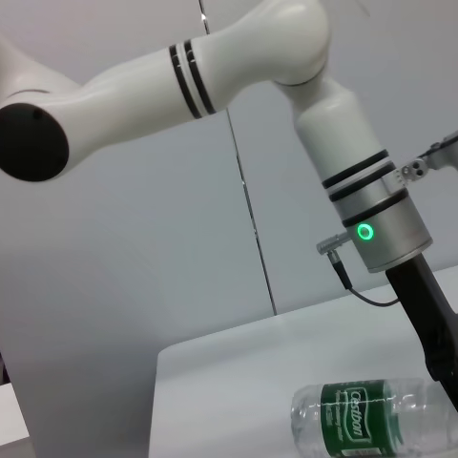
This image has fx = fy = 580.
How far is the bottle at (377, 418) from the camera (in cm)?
49.6
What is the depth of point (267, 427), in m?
0.602
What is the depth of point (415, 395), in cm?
47.7
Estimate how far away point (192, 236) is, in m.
0.892
